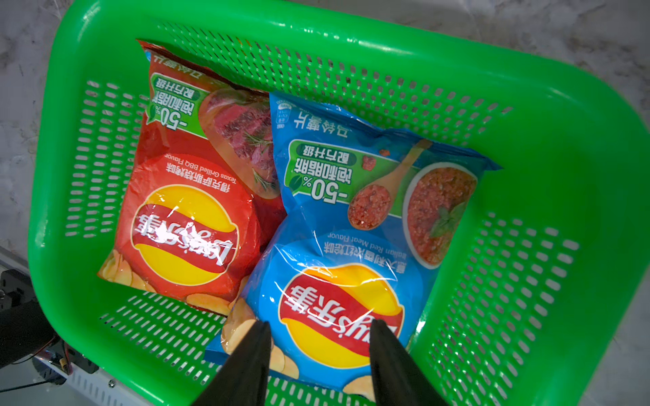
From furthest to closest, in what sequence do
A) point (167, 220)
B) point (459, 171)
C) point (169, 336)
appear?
point (169, 336) > point (167, 220) > point (459, 171)

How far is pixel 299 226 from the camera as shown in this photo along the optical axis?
0.487ft

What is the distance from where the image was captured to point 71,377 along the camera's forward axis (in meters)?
0.33

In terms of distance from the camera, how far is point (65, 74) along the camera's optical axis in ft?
0.56

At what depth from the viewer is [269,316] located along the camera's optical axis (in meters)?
0.16

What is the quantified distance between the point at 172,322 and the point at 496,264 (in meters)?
0.27

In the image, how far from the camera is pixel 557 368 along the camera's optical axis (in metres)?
0.11

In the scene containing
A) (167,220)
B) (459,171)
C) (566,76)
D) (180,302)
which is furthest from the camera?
(180,302)

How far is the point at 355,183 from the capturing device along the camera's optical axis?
0.470 ft

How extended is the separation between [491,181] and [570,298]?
8.5 centimetres

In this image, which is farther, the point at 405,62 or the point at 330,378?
the point at 330,378

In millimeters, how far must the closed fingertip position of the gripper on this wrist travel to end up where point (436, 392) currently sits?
47

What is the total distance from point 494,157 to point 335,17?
135 millimetres

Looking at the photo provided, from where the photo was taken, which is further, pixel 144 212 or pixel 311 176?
pixel 144 212

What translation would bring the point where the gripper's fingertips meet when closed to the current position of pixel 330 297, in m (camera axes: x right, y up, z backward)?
(0.006, -0.007, -0.052)

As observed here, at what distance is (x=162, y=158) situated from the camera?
0.17 metres

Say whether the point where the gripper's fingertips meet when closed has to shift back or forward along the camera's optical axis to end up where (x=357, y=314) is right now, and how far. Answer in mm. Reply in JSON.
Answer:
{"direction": "forward", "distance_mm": 50}

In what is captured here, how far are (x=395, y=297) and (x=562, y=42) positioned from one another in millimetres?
228

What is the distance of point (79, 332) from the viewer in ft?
0.61

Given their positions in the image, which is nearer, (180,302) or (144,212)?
(144,212)

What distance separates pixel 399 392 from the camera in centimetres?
6.2

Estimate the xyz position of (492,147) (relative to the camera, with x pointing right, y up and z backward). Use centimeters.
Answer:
(11.6, 3.4, -15.2)

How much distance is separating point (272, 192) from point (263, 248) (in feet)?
0.15

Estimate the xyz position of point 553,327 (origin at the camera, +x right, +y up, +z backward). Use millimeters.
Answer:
(121, -61, -118)

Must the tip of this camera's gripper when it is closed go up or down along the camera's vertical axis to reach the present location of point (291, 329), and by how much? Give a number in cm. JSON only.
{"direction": "down", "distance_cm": 3.1}

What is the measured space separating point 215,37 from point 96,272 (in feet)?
0.73

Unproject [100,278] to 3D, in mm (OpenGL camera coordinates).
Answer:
(-204, -67, -211)
